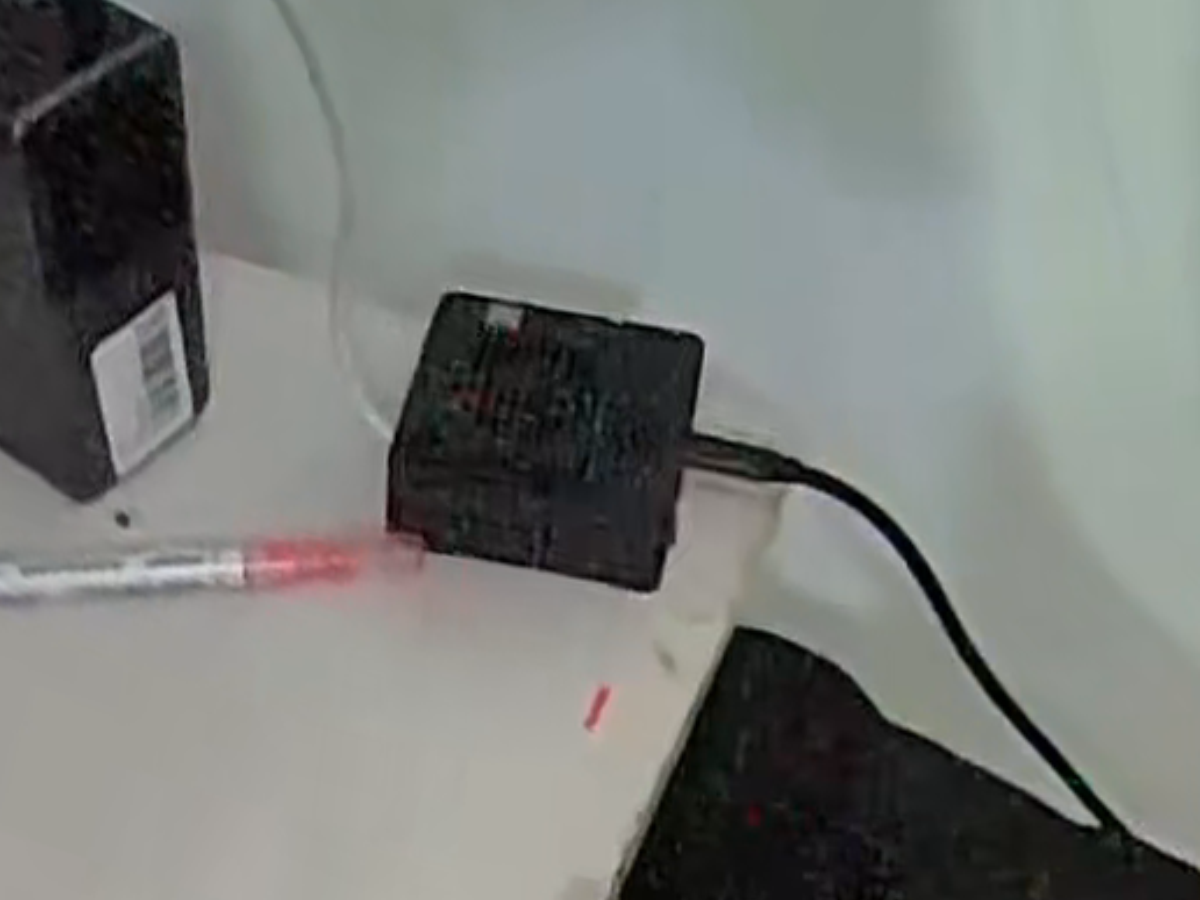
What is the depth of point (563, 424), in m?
0.473
